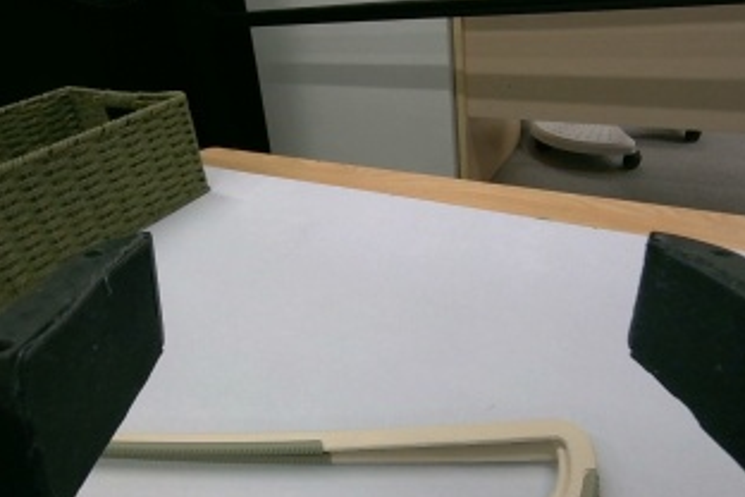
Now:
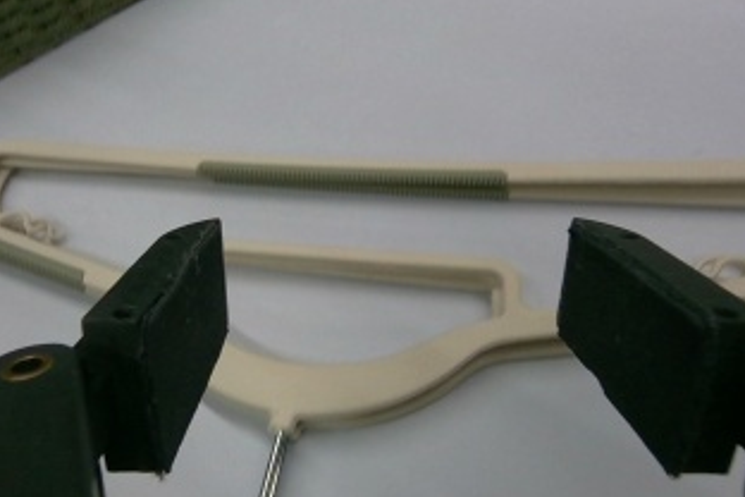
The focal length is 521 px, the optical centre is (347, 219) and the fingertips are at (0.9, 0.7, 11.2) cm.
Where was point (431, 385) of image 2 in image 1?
out of view
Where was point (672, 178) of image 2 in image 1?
[456, 438]
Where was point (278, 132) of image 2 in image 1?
[157, 401]
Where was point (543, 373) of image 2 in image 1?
out of view
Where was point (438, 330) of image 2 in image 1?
out of view
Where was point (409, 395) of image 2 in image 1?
out of view
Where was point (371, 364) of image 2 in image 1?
out of view
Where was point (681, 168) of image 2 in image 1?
[465, 428]
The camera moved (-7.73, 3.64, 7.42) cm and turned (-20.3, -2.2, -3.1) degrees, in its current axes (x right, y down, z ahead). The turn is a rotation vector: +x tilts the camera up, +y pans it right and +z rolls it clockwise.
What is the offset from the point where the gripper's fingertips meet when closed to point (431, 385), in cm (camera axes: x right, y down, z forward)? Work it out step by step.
In image 1: out of view, so can't triangulate
Depth by eye ≈ 18.3 cm
Right of the camera = (x - centre x) * depth / focal length = (431 - 347) * 18.3 / 521 = 3.0 cm
Down from the camera = (y - centre y) * depth / focal length = (385 - 219) * 18.3 / 521 = 5.8 cm
Offset = (right, down, depth) - fingertips = (3.0, 5.8, 18.3) - (0.9, 0.7, 11.2) = (2.1, 5.1, 7.1) cm
Between the fingers? no
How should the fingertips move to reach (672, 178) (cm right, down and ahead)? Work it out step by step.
In image 1: (456, 438)
Lens distortion: small
Without the rotation = (456, 438) rotated by (20.3, 2.2, 3.1) degrees = (461, 248)
Disparity in x = 461 - 672 = -211 px
Pixels from centre = 461 - 347 = 114 px
Depth = (focal length * move right - pixels from centre * move ahead) / disparity = (521 * (-7.73) - 114 * 7.42) / (-211) = (-4027.33 - 845.88) / (-211) = -4873.21 / (-211) = 23.1 cm
Right of the camera = (x - centre x) * depth / focal length = (672 - 347) * 23.1 / 521 = 14.4 cm
Down from the camera = (y - centre y) * depth / focal length = (178 - 219) * 23.1 / 521 = -1.8 cm
Offset = (right, down, depth) - fingertips = (14.4, -1.8, 23.1) - (0.9, 0.7, 11.2) = (13.5, -2.5, 11.9) cm
Between the fingers? no
